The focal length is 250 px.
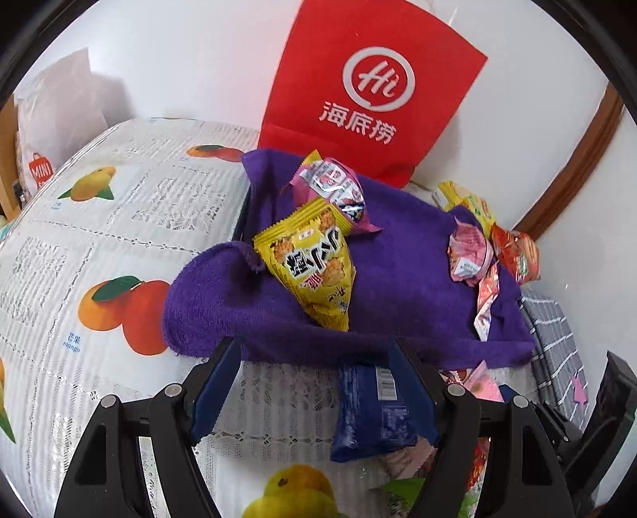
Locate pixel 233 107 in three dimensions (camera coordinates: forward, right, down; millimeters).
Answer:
(320, -136, -284)

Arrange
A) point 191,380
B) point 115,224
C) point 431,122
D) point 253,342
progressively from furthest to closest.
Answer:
point 431,122 → point 115,224 → point 253,342 → point 191,380

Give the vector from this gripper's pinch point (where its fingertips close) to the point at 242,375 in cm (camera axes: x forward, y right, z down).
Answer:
(0.3, -4.3, 2.4)

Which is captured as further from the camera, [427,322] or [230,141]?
[230,141]

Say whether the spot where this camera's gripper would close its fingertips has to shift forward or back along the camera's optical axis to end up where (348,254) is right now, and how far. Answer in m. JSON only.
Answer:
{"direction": "forward", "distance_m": 0.023}

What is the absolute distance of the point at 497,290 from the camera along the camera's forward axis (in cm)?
23.8

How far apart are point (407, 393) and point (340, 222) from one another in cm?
14.0

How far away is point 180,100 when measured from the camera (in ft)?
0.956

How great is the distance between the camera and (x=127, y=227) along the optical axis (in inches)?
6.31

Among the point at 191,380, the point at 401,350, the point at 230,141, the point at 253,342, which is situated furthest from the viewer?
the point at 230,141

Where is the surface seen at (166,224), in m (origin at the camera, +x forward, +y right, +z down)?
(0.177, -0.126, -0.045)

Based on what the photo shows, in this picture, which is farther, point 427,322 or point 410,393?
point 427,322

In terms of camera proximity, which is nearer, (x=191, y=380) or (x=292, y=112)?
(x=191, y=380)

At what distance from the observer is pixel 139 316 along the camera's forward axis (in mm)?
127

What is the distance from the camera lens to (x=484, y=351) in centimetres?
16.8

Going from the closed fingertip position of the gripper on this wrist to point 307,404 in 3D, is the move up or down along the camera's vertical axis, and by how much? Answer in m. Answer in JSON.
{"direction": "down", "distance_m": 0.043}

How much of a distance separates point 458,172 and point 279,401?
52.5 cm

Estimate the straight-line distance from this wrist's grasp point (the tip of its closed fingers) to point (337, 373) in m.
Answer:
0.040

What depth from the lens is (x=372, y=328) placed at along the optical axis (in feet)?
0.597

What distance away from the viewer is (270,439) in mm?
115

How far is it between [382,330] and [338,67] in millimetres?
273

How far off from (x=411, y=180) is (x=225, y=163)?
35.5 centimetres

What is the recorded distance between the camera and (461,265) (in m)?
0.254

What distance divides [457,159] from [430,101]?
0.763ft

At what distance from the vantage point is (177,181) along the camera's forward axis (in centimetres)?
21.6

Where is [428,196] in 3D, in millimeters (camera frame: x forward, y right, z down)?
(418, 221, -156)

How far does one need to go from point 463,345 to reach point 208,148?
363mm
